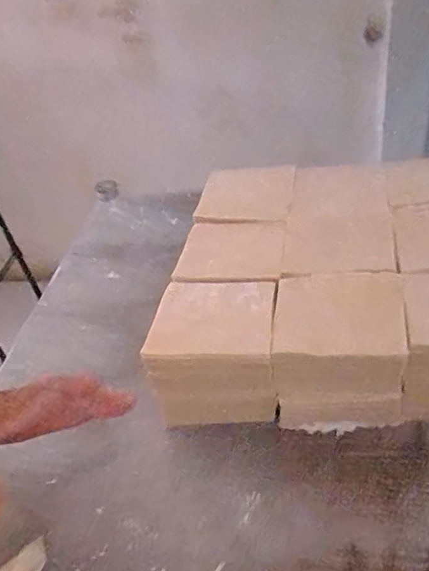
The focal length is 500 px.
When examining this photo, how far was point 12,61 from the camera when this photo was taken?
1.266 meters

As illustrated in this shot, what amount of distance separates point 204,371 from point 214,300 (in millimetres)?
52

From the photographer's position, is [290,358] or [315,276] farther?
[315,276]

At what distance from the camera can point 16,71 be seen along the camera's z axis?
1.276 meters

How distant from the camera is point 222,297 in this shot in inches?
13.65

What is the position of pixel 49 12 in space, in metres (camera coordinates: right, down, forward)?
(-0.364, -0.601, 1.181)

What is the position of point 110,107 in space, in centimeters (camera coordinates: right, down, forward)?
(-25.1, -42.9, 127.3)

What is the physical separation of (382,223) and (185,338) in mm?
177

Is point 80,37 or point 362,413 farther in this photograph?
point 80,37

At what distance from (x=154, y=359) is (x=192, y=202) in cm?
25.9

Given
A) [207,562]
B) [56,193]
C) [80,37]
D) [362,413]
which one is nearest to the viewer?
[207,562]

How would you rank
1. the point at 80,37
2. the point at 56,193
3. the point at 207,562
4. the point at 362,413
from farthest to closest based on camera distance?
1. the point at 56,193
2. the point at 80,37
3. the point at 362,413
4. the point at 207,562

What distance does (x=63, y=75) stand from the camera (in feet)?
4.140

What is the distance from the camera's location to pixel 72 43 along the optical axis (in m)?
1.206

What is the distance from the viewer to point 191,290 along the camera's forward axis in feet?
1.170

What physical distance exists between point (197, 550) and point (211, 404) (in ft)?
0.296

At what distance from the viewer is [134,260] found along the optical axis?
498 mm

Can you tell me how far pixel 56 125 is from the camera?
4.357 ft

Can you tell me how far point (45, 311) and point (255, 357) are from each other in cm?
21.7

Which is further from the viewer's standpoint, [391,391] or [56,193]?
[56,193]

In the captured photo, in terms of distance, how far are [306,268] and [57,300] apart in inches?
8.83

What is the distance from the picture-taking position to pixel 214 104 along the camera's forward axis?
3.651 feet

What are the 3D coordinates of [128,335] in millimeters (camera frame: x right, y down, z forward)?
(-71, 42, 420)
